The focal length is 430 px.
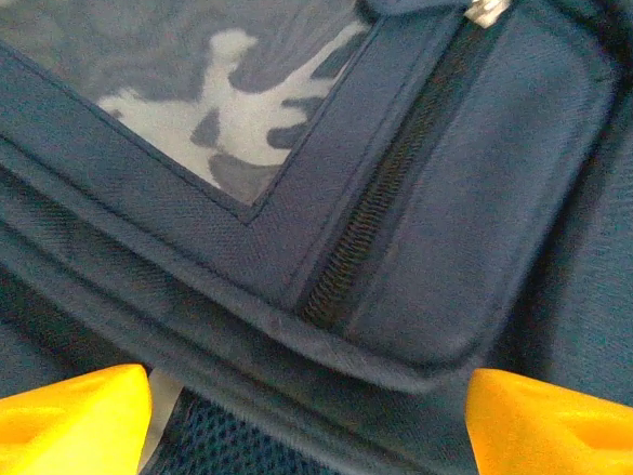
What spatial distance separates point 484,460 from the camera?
87 millimetres

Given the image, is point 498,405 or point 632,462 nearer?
point 632,462

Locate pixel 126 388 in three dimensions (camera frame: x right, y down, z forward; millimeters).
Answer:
(-37, 30, 82)

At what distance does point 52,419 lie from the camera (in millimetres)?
69

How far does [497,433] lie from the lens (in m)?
0.082

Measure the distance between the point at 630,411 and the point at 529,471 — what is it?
20 mm

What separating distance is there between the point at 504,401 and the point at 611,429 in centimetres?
1.6

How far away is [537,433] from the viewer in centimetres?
6.8

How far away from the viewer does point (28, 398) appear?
7.3 centimetres

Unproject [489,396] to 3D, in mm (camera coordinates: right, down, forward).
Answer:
(34, 31, 84)

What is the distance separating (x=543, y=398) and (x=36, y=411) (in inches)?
3.48

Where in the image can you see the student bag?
(451,208)

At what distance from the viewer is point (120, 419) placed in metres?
0.080

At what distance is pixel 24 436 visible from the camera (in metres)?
0.071

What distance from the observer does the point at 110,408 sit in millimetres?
76

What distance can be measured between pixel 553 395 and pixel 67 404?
86 millimetres
